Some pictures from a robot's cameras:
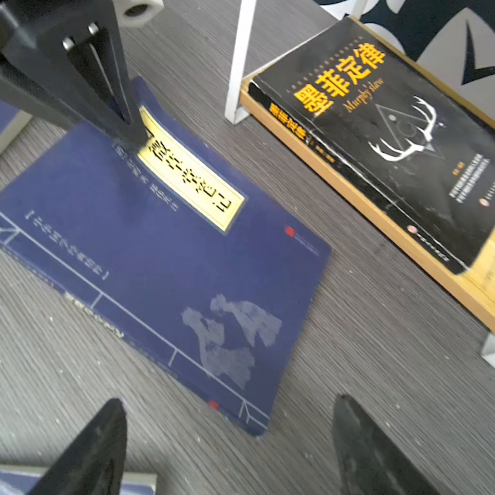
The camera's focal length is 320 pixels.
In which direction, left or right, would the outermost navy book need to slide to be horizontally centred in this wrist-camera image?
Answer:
Right
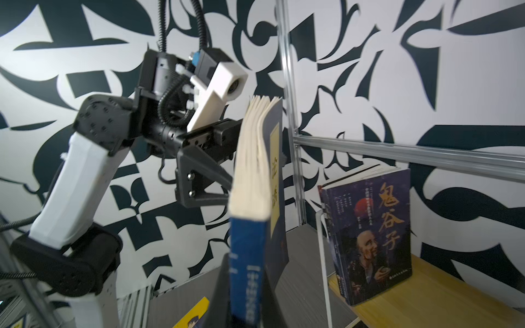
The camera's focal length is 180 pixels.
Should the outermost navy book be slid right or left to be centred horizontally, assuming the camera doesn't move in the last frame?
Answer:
Left
